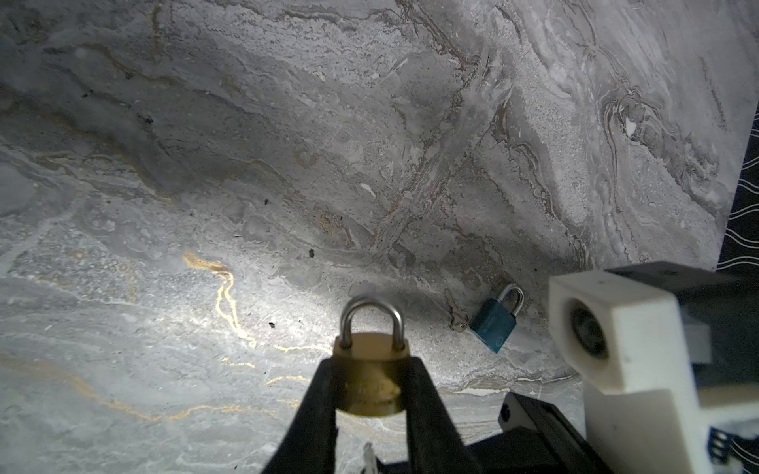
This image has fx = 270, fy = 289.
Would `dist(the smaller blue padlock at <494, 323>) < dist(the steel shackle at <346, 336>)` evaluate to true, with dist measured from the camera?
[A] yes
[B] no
[B]
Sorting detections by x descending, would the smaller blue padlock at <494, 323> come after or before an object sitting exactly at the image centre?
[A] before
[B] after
[A]
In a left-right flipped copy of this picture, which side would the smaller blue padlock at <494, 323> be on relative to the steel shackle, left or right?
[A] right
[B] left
[B]
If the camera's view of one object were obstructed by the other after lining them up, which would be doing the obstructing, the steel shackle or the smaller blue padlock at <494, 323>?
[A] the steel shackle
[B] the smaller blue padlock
[A]
